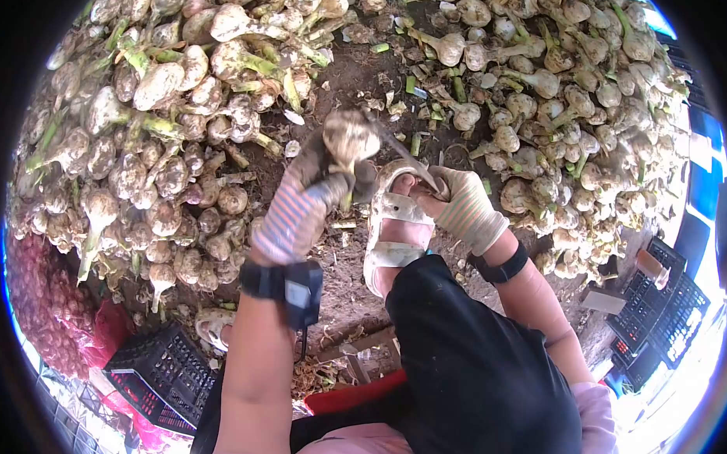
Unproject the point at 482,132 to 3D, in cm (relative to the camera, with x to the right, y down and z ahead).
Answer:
(20.7, -16.8, 36.0)

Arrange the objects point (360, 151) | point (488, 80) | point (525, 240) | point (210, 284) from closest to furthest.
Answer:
point (360, 151) → point (488, 80) → point (210, 284) → point (525, 240)

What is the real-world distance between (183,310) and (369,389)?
1.639 feet

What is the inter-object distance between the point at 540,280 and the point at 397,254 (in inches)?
8.05

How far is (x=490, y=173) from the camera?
389 millimetres

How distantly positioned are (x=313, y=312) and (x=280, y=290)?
4.1cm

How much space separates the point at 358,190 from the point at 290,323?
0.159 m

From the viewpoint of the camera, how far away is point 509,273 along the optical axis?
239 millimetres

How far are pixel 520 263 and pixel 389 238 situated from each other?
0.192 meters

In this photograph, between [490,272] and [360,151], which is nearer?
[360,151]

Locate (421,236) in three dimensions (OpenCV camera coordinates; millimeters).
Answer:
(93, 16, 380)

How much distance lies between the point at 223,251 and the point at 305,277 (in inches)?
9.49

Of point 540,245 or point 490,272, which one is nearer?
point 490,272

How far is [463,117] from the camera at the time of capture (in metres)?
0.317

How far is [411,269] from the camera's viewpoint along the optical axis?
29.1cm

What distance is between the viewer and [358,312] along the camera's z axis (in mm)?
498

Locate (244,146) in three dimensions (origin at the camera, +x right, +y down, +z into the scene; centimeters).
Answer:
(-20.7, -14.1, 36.3)

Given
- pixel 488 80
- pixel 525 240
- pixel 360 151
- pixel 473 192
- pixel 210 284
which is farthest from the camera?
pixel 525 240

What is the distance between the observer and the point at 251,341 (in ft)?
0.674

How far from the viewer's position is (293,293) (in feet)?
0.680

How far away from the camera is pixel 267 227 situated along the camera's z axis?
21.4 centimetres

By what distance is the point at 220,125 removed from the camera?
27.7 centimetres
